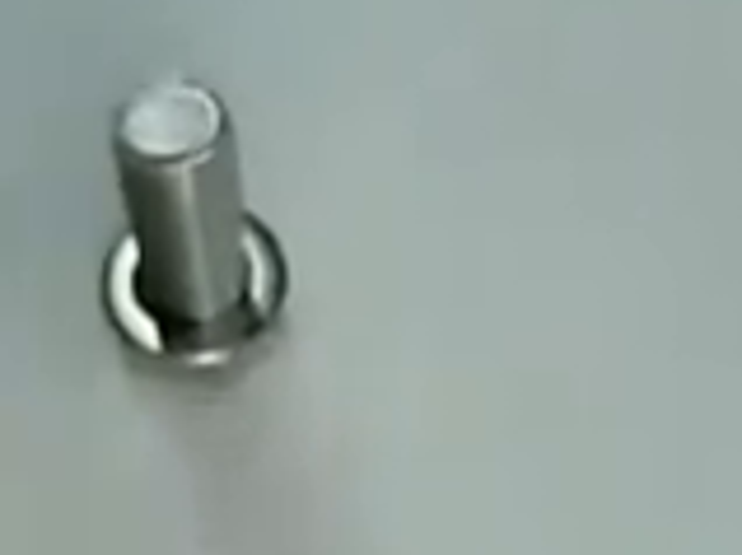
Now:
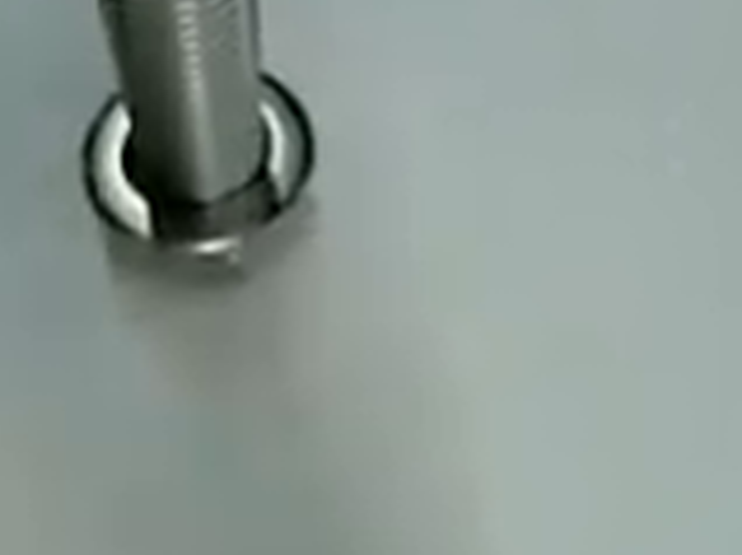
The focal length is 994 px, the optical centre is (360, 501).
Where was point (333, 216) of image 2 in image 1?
[307, 323]
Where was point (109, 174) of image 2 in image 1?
[120, 296]
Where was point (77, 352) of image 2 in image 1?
[94, 444]
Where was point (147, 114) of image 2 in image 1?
[152, 253]
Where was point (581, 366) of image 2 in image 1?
[514, 442]
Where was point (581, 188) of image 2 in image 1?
[512, 289]
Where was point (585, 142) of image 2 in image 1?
[516, 246]
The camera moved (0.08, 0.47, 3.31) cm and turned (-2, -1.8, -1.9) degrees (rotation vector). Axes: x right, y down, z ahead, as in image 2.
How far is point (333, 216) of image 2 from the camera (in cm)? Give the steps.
In image 1: (307, 323)
Lens distortion: too large to triangulate
Depth ≈ 16.0 cm
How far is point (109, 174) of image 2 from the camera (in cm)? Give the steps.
In image 1: (120, 296)
Lens distortion: too large to triangulate
Depth ≈ 14.6 cm
